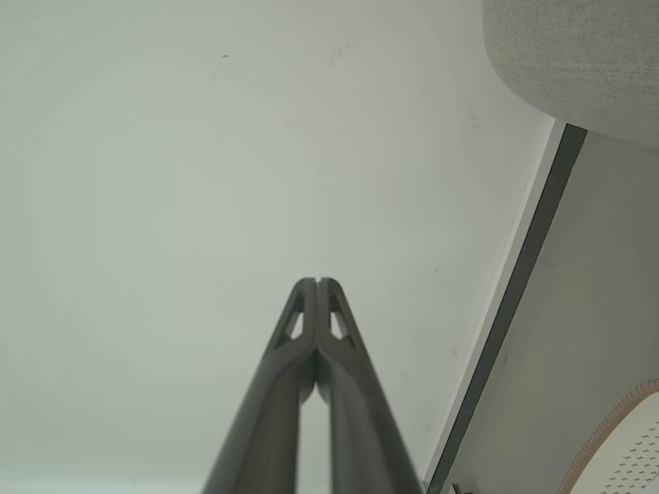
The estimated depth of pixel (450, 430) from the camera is 924 mm.
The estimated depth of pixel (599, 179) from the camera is 603 mm.
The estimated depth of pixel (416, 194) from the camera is 657 mm.
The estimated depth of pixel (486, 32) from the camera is 348 mm.
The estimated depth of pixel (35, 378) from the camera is 764 mm.
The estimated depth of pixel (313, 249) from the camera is 687 mm.
